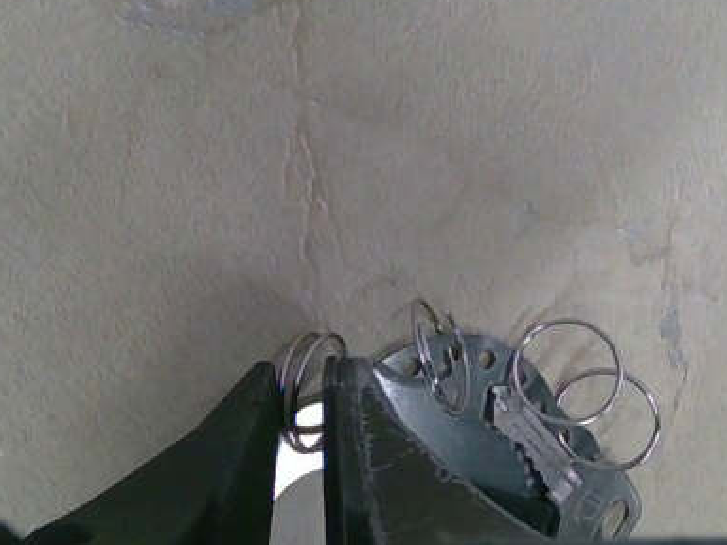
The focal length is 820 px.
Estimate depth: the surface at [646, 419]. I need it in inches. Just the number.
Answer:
8
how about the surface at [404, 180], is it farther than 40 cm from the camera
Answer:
No.
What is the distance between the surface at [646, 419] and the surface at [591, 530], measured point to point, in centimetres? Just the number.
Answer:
3
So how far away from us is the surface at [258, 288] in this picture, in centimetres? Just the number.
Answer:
15
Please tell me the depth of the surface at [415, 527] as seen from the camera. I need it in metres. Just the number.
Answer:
0.08
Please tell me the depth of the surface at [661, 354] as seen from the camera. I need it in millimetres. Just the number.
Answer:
196
